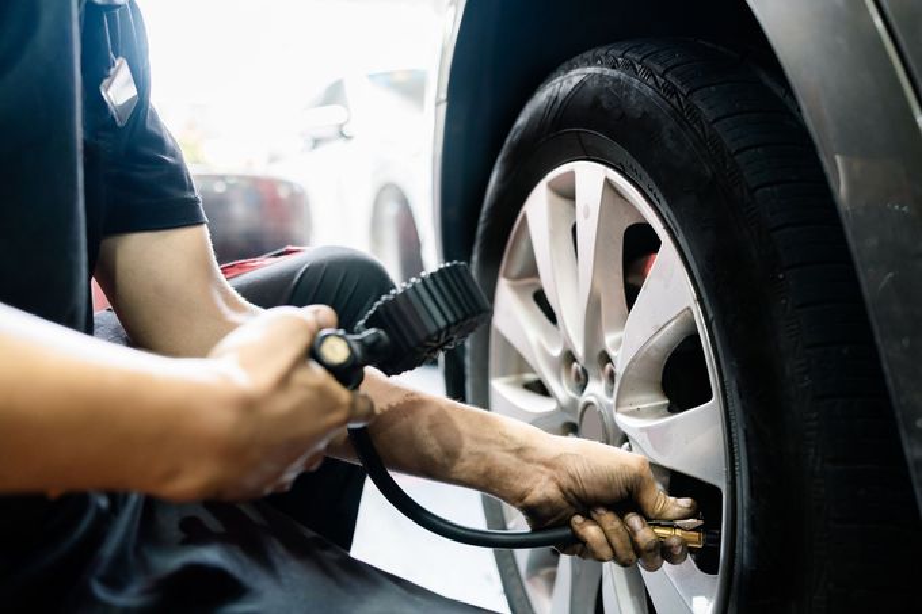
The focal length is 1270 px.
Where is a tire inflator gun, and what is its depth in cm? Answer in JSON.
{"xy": [408, 349], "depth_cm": 95.7}
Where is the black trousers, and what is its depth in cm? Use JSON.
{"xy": [349, 304], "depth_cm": 137.5}
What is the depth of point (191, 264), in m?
1.200
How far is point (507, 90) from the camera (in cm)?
157.3
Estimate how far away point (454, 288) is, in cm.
96.9
